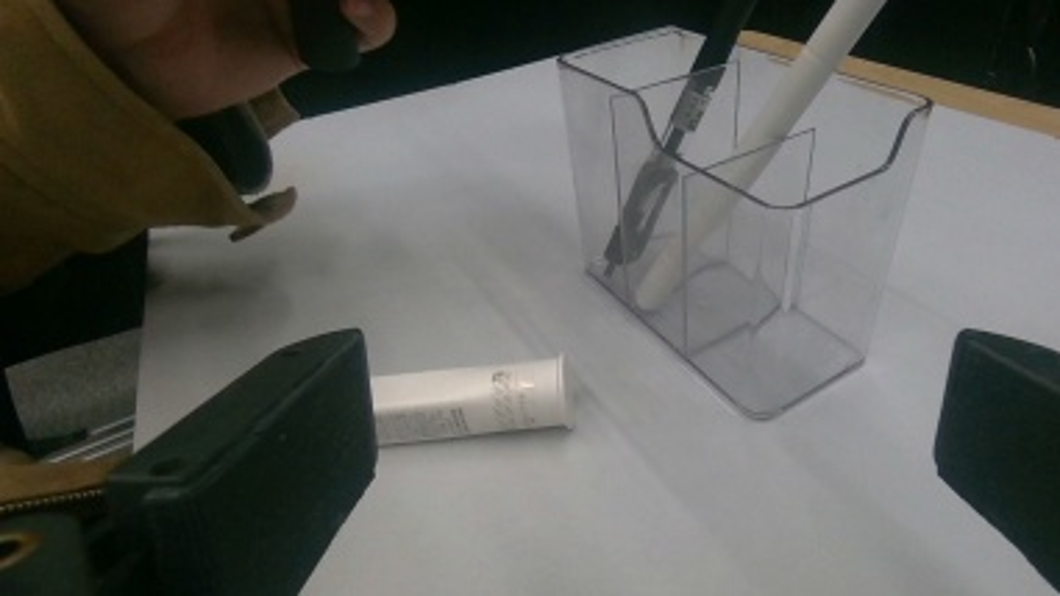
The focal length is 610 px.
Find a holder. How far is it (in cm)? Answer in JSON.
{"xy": [819, 257], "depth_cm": 18.0}
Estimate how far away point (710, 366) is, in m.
0.225
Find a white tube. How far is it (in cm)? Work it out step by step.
Position in the image: (466, 399)
Opposite edges: (470, 369), (477, 435)
Apparent span = sqrt((477 - 470)^2 + (435 - 369)^2) = 66 px
True span: about 2.4 cm
Distance = focal length * true span / apparent span = 610 * 2.4 / 66 = 22.2 cm
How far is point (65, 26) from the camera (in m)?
0.212
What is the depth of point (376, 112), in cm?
51.0
